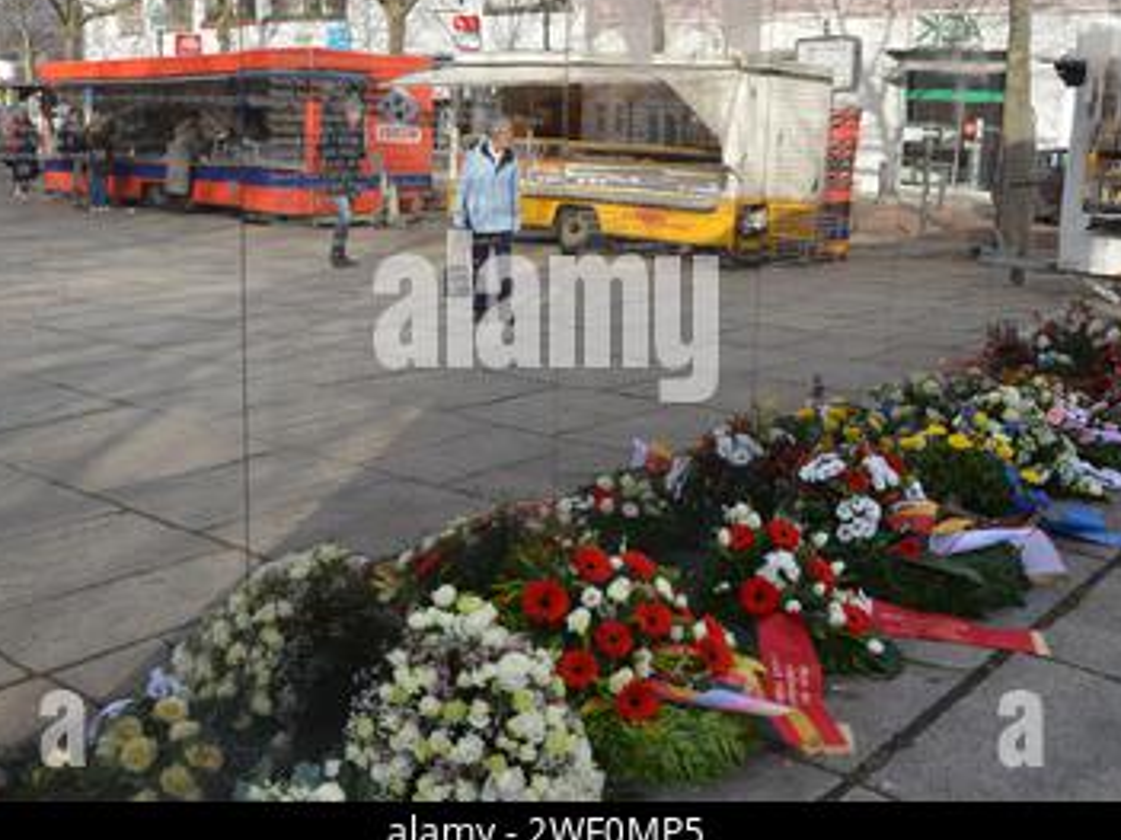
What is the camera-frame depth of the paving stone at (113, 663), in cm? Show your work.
Edge pixels: (54, 683), (185, 632)
Real span parallel to the image plane ≈ 42.2 cm
Apparent span = √((185 - 54)² + (683 - 632)²) = 141 px
Focal length ≈ 1230 px
Depth = focal length × real span / apparent span = 1230 × 42.2 / 141 = 368.1 cm
